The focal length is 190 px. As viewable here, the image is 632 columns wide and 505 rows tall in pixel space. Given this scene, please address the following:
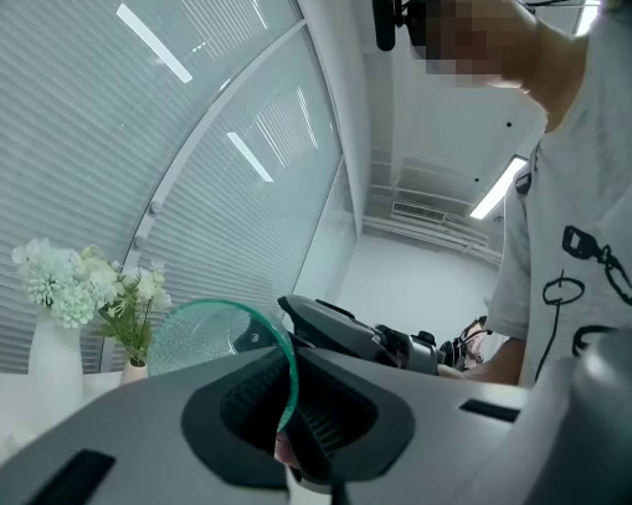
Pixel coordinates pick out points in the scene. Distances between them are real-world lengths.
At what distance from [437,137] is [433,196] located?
45.12 inches

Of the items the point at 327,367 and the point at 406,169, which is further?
the point at 406,169

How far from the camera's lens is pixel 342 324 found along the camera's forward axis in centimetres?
13.7

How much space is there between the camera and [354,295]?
10.507ft

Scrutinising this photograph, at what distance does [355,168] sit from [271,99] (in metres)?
1.594

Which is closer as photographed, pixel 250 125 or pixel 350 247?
pixel 250 125

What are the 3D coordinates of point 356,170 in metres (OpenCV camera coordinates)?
(0.500, -0.973, 2.139)

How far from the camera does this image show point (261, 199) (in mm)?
771

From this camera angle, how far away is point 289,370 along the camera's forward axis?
9.3cm

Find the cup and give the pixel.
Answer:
(204, 340)

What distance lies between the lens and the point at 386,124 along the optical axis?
2.243 m

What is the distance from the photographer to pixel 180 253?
47.1 centimetres

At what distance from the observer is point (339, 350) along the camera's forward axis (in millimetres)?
132

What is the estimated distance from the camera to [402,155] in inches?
99.20

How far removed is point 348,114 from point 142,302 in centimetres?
186.4

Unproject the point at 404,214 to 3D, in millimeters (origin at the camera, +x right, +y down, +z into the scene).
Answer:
(1506, -656, 3070)

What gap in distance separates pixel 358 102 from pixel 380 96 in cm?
62.2

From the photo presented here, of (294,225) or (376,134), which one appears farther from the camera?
(376,134)
